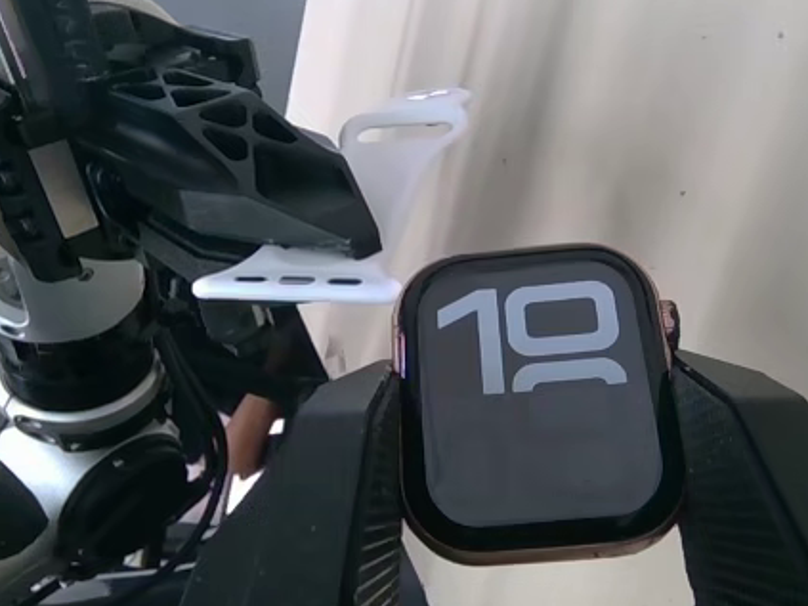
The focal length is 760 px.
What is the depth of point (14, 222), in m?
0.145
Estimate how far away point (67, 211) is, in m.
0.150
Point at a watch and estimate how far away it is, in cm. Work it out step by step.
Location: (537, 400)
Edges: (525, 248), (549, 561)
Size in the image = √((549 − 525)² + (561 − 248)²) = 314 px
True size ≈ 4.0 cm
Distance from the camera = focal length × true size ÷ size in the image = 760 × 4.0 ÷ 314 = 9.7 cm
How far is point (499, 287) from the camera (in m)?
0.101
